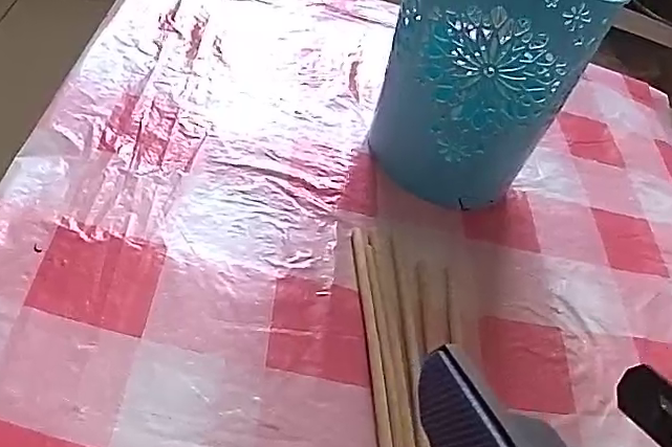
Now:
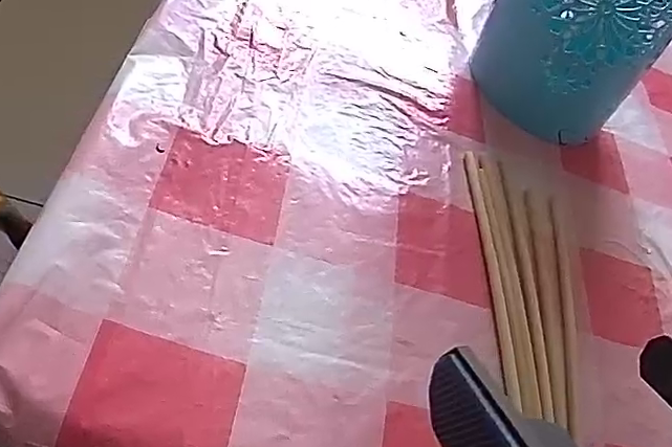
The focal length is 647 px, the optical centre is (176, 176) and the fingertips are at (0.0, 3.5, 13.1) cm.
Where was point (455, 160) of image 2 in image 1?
[342, 239]
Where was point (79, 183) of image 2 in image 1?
out of view
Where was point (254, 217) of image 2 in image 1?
[125, 310]
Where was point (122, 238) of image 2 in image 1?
out of view
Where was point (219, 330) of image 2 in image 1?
[83, 420]
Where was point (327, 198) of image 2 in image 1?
[201, 288]
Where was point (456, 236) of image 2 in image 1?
[337, 317]
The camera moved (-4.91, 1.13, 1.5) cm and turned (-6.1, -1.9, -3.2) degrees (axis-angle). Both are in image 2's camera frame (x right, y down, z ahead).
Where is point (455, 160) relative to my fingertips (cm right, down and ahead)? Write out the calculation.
In image 1: (342, 239)
Lens distortion: too large to triangulate
Depth by eye ~ 32.2 cm
Right of the camera ~ 14.9 cm
Down from the camera ~ -0.8 cm
Offset = (right, down, depth) - fingertips = (14.9, -0.8, 32.2) - (0.0, 3.5, 13.1) = (14.9, -4.3, 19.1) cm
Between the fingers? no
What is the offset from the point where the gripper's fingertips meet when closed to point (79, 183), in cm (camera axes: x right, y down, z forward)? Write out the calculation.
In image 1: out of view, so can't triangulate
Depth by eye ~ 26.5 cm
Right of the camera = (x - centre x) * depth / focal length = (79 - 176) * 26.5 / 647 = -4.0 cm
Down from the camera = (y - centre y) * depth / focal length = (183 - 176) * 26.5 / 647 = 0.3 cm
Offset = (right, down, depth) - fingertips = (-4.0, 0.3, 26.5) - (0.0, 3.5, 13.1) = (-4.0, -3.2, 13.4) cm
Between the fingers? no
